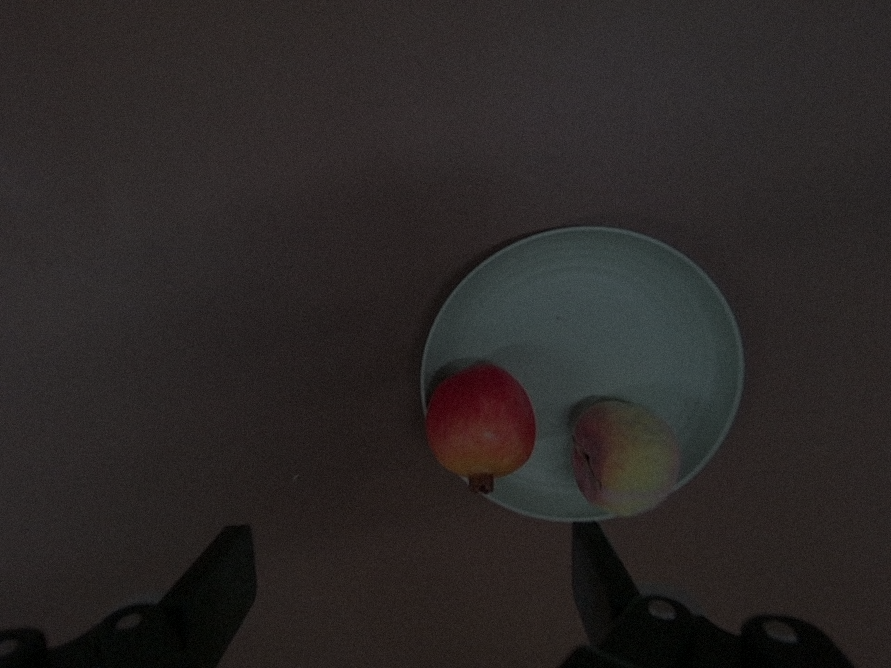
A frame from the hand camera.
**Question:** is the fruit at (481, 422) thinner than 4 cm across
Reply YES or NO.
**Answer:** NO

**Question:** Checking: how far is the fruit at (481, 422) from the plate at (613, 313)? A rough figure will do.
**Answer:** 12 cm

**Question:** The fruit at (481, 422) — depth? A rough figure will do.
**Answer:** 35 cm

